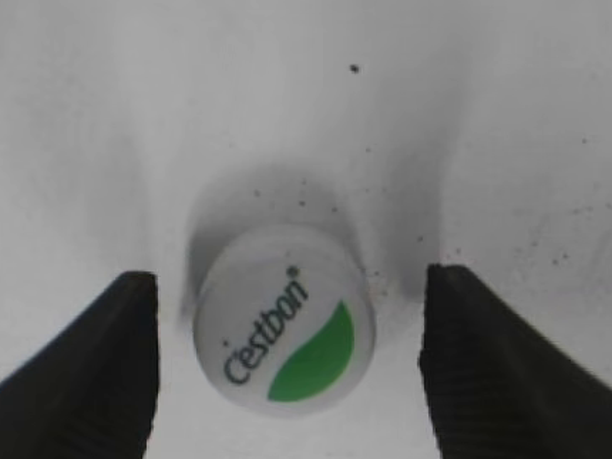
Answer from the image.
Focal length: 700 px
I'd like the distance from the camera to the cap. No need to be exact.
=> 11 cm.
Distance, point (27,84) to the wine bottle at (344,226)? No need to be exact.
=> This image doesn't seem to have a wine bottle in it.
